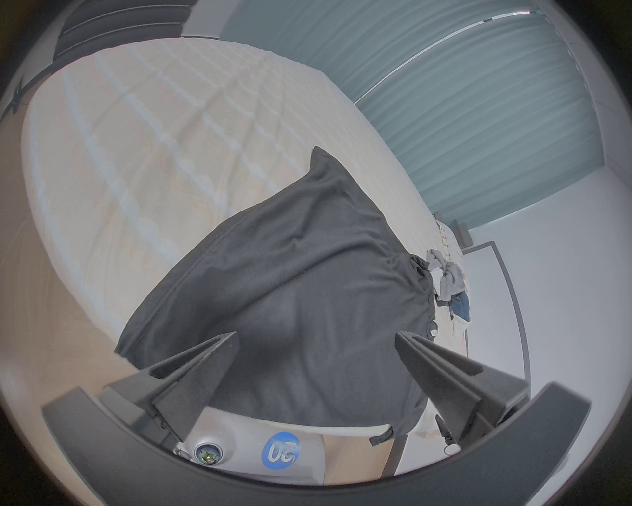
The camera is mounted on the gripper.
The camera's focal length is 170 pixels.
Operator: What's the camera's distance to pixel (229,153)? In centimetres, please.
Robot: 18.6 centimetres
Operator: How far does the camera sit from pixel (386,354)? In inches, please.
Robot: 10.1 inches
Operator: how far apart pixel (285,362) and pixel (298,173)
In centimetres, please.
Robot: 26.1 centimetres
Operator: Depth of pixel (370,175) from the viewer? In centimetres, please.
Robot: 48.7 centimetres
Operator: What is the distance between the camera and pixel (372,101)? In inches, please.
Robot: 41.7 inches
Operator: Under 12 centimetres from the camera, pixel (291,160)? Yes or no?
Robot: No
